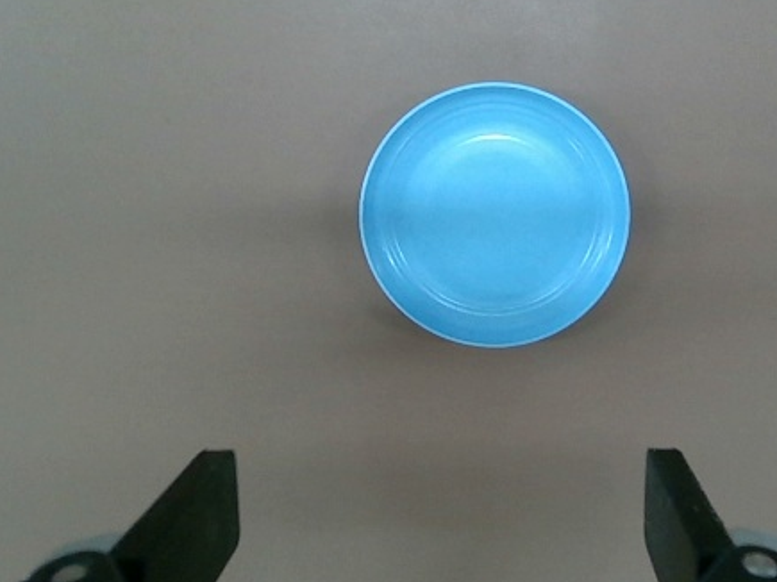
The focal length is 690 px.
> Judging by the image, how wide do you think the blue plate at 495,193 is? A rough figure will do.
8 inches
